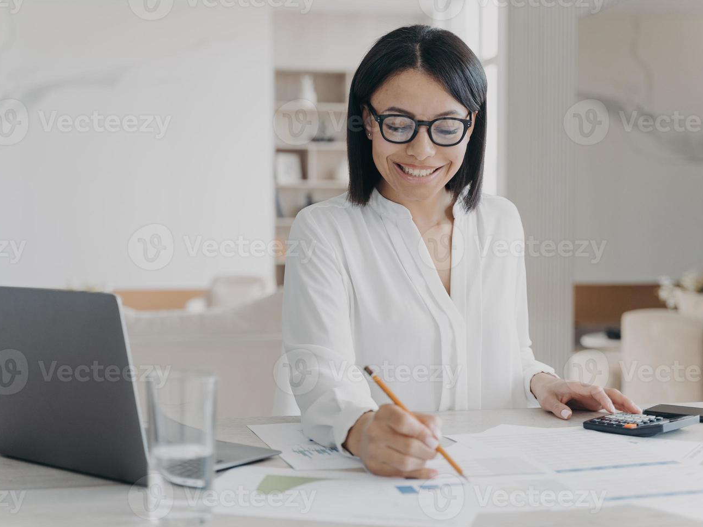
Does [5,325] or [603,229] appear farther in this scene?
[603,229]

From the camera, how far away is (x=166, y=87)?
6.68 metres

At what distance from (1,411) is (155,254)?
5.93m

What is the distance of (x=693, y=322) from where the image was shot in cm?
330

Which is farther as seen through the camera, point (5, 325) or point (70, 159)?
point (70, 159)

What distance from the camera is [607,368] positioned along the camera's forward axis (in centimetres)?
429

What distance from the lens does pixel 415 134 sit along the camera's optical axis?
148 cm

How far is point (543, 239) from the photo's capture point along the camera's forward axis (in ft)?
11.0

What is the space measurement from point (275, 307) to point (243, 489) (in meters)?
1.76

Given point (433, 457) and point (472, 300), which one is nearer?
point (433, 457)

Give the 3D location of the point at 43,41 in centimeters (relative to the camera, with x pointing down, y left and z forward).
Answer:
(-183, 253, 650)

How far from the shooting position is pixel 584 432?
1.25 meters

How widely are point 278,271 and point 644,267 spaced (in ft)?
10.4

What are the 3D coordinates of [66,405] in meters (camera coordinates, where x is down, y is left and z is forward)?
(0.18, 0.36, 1.01)

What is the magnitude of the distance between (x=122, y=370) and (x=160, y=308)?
5.79 metres

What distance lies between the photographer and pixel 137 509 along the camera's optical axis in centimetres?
88

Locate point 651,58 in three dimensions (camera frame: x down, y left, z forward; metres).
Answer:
(-1.71, -2.51, 6.72)

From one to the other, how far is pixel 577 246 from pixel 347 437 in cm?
306

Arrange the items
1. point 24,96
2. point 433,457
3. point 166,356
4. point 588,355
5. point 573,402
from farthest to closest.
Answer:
point 24,96, point 588,355, point 166,356, point 573,402, point 433,457

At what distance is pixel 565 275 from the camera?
3.39 metres

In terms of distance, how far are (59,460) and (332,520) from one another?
0.41 m

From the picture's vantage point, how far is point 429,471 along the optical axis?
0.99 m

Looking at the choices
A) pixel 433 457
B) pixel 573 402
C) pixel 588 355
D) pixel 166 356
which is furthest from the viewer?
pixel 588 355
